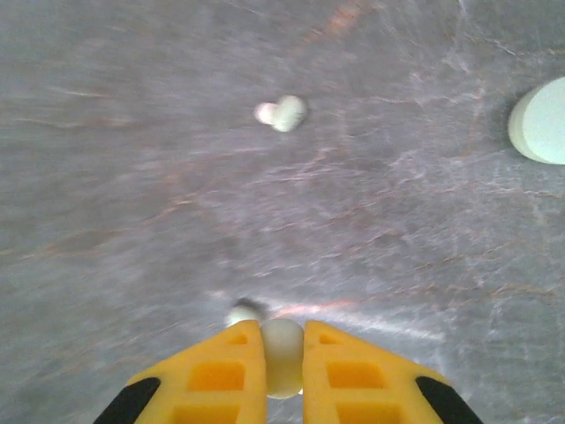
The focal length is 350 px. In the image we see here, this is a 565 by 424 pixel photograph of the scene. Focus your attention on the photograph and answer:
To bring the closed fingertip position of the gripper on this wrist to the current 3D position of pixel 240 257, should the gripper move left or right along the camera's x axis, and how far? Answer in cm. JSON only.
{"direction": "left", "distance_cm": 3.1}

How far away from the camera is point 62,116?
0.245 metres

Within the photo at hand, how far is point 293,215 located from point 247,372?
0.508ft

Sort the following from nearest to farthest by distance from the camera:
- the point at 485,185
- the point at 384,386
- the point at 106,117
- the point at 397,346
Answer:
the point at 384,386 → the point at 485,185 → the point at 397,346 → the point at 106,117

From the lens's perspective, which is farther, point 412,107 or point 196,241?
point 196,241

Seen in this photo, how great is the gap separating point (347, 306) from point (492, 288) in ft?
0.277

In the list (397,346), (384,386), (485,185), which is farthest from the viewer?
(397,346)

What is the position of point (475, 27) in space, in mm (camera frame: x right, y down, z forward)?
(98, -94, 177)

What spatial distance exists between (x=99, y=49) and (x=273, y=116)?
0.437ft

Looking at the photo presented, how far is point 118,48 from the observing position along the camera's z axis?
0.226 m

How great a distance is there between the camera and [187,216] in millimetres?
235

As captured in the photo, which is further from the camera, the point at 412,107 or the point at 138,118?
the point at 138,118

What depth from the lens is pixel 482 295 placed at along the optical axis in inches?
7.84

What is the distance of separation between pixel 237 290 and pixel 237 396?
0.595ft

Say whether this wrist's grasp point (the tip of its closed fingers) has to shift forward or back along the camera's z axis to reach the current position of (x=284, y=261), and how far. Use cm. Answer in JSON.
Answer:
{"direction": "forward", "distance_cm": 13.1}

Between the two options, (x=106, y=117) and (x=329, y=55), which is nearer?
(x=329, y=55)

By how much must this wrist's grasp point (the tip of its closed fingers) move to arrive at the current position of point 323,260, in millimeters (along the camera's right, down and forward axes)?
(23, -3, 125)

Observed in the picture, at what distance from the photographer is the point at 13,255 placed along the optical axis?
280mm

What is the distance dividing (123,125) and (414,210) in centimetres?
19.8

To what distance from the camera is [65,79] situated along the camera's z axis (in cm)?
23.9

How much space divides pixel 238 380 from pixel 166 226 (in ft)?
0.615

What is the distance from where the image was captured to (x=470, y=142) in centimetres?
18.7

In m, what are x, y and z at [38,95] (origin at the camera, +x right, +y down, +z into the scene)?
(-0.179, -0.082, 0.247)

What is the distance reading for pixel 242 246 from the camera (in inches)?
9.04

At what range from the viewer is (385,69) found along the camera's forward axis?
0.190 meters

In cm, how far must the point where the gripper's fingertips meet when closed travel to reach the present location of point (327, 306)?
13.5

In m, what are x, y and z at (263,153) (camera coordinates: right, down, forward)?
(-0.014, -0.035, 0.215)
